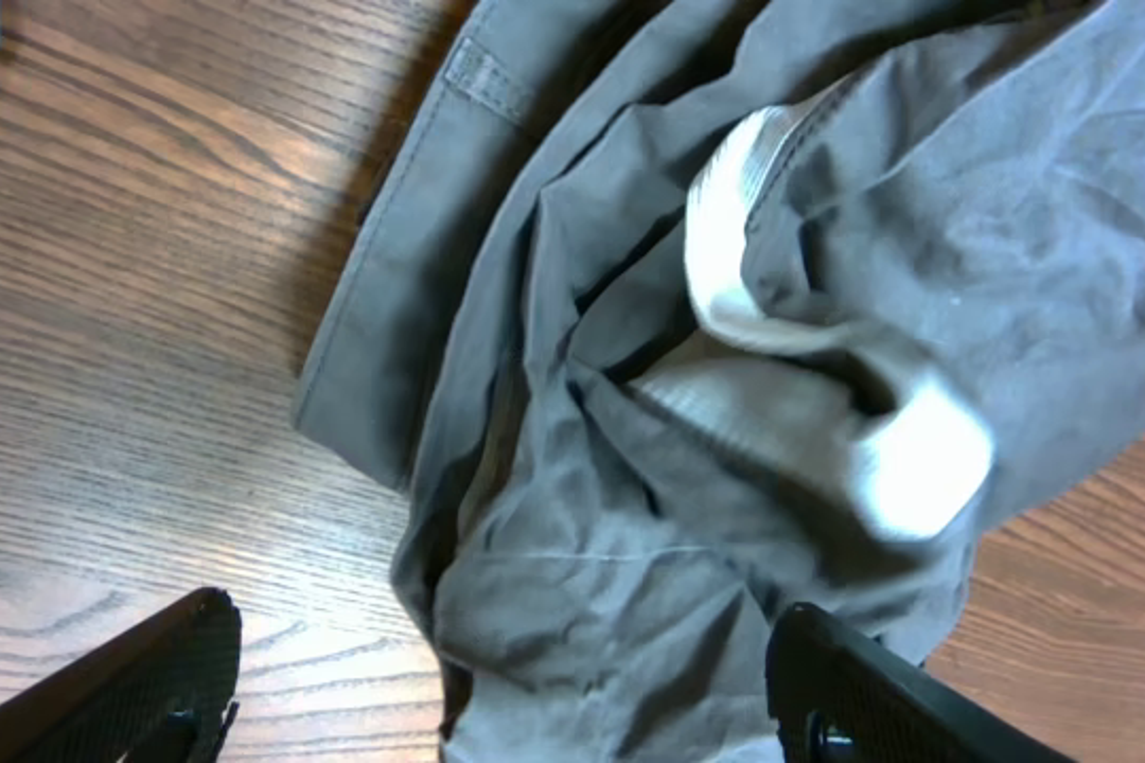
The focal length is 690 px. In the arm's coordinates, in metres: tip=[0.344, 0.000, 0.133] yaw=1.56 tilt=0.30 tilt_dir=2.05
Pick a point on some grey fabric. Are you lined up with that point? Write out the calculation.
Grey fabric: at (965, 219)
Spot straight below the gripper: (397, 362)
Error right in the image ≈ 0.179 m
Error up in the image ≈ 0.045 m
Image right, in the arm's axes = (cos(yaw), sin(yaw)) = (cos(1.56), sin(1.56)) = (0.011, 1.000)
Image up, in the arm's axes = (-sin(yaw), cos(yaw)) = (-1.000, 0.011)
Move = error right × image right + error up × image up = 0.179 × (0.011, 1.000) + 0.045 × (-1.000, 0.011) = (-0.043, 0.179) m
Target = tip + move = (0.344, 0.000) + (-0.043, 0.179) = (0.301, 0.179) m
Length of the move = √((-0.043)² + 0.179²) = 0.184 m
Lined up (within 0.02 m)? 0.184 ≥ 0.02, so no
